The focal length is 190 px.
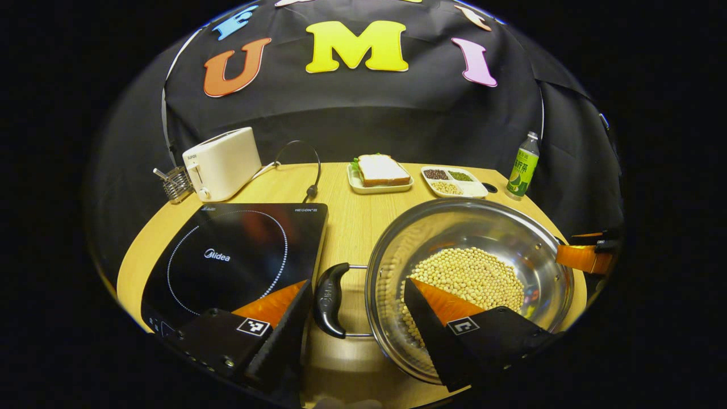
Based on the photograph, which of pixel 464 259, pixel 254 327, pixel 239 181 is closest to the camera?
pixel 254 327

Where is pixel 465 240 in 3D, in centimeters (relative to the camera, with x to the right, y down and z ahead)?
(14.6, 5.3, 22.5)

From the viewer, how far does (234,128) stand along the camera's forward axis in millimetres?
484

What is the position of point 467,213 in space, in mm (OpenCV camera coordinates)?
(142, 8, 216)

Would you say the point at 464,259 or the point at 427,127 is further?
the point at 427,127

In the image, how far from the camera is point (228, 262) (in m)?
0.157

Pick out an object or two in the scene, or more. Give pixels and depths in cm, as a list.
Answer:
- pot (471, 228): 22.2 cm
- induction cooktop (227, 255): 16.6 cm

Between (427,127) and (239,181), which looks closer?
(239,181)

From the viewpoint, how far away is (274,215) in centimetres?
23.8

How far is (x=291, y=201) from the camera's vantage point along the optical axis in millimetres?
347

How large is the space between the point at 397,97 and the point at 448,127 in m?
0.219

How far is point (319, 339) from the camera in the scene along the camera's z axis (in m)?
0.137

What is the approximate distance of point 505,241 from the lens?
0.202 meters

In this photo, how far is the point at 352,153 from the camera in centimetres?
59.6

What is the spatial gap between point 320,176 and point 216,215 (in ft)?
0.903

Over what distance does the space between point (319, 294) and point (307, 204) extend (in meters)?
0.166

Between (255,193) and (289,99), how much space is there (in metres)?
0.379

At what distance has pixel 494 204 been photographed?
20.8cm
